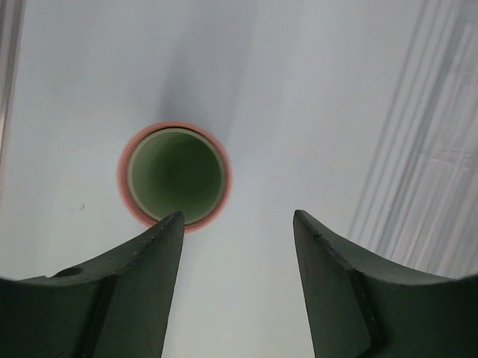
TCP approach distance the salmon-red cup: 16.0 centimetres
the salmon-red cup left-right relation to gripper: Left
